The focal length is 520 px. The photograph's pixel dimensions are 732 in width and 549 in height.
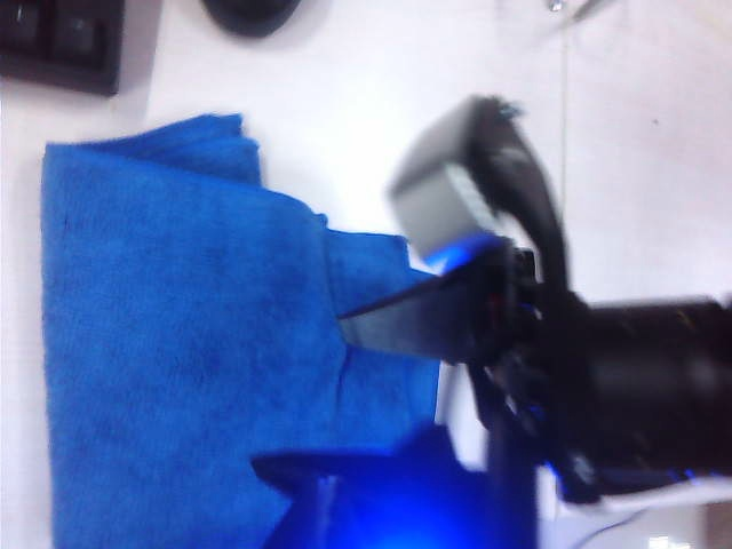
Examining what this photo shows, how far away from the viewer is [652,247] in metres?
0.402

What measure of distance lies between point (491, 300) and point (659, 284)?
249 mm

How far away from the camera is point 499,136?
14.1 centimetres

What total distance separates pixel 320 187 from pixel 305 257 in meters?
0.054

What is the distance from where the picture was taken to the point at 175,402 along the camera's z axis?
8.57 inches

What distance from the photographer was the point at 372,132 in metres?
0.303

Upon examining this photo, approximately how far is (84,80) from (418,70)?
186 millimetres

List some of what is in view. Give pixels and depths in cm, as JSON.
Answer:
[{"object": "rag", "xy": [184, 344], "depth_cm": 22.0}]

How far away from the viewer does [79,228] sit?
0.206m

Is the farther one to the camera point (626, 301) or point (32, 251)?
point (626, 301)

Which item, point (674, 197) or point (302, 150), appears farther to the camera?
point (674, 197)

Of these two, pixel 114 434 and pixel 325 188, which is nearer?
pixel 114 434

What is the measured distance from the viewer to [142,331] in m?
0.213

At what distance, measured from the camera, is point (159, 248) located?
0.216 metres

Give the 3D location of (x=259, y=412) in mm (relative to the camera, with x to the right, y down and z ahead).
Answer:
(-52, 61, 233)

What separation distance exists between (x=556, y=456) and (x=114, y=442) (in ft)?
0.544

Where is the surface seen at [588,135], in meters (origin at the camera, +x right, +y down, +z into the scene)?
(0.156, -0.103, 0.383)

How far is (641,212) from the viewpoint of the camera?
0.401 metres
